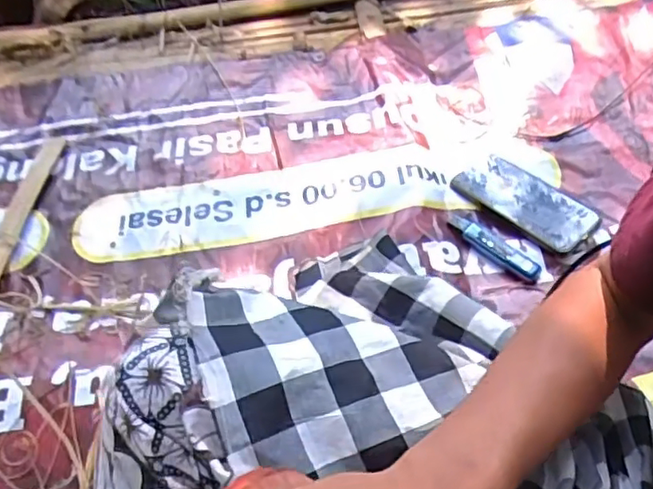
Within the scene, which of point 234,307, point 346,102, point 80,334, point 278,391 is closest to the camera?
point 278,391

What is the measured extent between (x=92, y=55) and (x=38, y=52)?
0.088 m

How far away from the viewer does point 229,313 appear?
1.413ft

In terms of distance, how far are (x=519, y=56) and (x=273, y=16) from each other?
16.27 inches

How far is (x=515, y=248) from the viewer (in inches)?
26.70

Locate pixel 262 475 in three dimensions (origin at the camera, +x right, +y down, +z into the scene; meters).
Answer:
(-0.033, 0.121, 0.323)

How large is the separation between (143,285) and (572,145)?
0.556 meters

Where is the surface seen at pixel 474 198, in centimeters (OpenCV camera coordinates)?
(17.8, -5.5, 73.0)

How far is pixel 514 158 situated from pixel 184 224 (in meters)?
0.420

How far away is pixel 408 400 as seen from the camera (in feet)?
1.334

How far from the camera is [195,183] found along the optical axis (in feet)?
2.606

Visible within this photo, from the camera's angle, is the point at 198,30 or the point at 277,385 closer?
the point at 277,385

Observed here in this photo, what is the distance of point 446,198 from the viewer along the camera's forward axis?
0.728m

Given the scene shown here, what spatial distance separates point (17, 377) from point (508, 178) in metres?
0.588

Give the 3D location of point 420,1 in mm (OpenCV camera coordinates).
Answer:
(157, -407, 1015)

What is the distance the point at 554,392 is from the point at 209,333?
0.722ft

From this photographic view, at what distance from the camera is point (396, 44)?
924 millimetres

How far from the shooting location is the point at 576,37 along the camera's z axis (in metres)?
0.887

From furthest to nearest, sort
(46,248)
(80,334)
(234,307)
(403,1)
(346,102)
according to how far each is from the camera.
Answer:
(403,1)
(346,102)
(46,248)
(80,334)
(234,307)

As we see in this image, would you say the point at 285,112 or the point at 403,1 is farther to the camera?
the point at 403,1

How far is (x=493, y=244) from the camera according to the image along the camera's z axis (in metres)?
0.684

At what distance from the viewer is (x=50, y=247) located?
763 millimetres

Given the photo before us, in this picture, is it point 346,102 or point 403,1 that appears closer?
point 346,102
